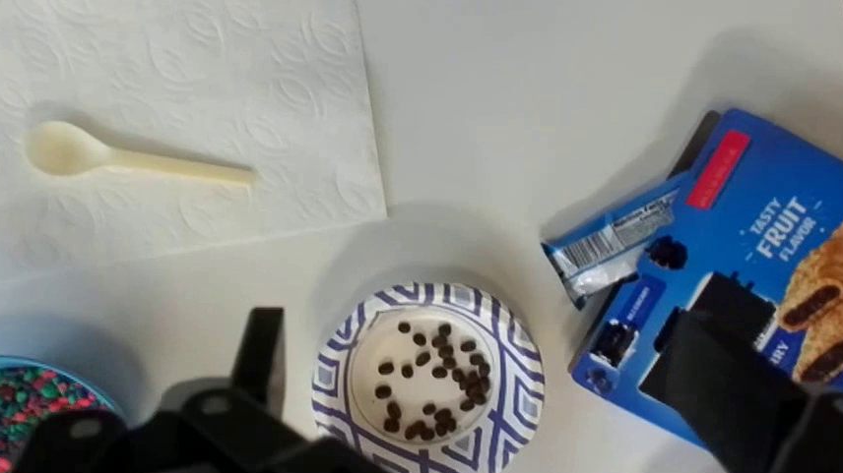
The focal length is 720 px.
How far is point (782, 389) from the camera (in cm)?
12.5
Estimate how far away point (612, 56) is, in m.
0.468
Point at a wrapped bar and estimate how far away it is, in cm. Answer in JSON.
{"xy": [616, 241], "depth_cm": 46.1}
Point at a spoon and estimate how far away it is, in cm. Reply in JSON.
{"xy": [149, 164], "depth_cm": 47.6}
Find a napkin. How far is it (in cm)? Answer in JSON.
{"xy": [137, 54], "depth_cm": 47.1}
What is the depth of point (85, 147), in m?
0.476
